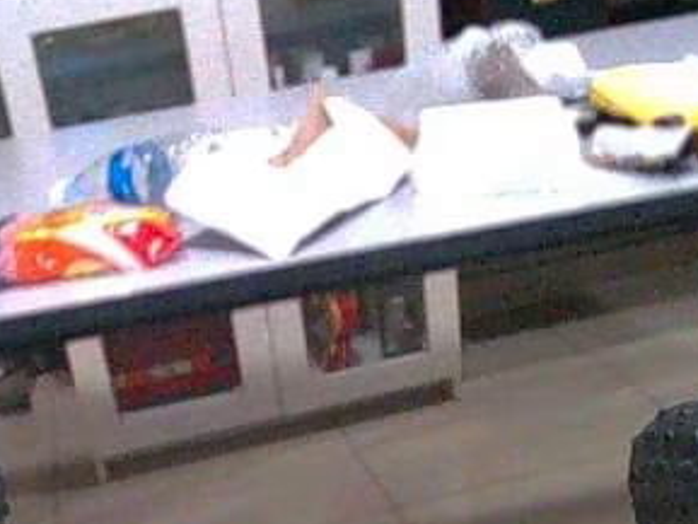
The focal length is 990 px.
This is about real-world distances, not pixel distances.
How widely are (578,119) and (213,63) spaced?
36.06 inches

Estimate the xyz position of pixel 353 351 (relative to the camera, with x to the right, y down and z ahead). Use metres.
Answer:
(0.007, 0.158, 1.740)

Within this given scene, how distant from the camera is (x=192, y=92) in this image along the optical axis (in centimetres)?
156.1

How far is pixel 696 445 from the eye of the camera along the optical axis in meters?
0.094

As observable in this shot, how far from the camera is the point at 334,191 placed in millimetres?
645

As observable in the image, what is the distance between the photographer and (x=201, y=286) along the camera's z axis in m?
0.561

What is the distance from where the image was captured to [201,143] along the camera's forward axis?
0.706 meters

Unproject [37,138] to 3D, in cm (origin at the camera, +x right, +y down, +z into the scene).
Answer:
(-34.8, -13.8, 108.9)

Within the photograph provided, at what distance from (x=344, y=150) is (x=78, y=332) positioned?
0.238 metres

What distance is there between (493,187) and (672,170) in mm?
106

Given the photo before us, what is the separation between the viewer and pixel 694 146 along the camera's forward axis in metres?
0.631

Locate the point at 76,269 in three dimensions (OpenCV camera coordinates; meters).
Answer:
(-0.165, 0.004, 0.585)

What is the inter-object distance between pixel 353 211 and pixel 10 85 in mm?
985

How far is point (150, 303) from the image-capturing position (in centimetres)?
55.7

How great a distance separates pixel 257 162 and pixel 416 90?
0.194m

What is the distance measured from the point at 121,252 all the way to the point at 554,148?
27.8 centimetres

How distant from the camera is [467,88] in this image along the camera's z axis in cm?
79.5

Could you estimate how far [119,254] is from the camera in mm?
588
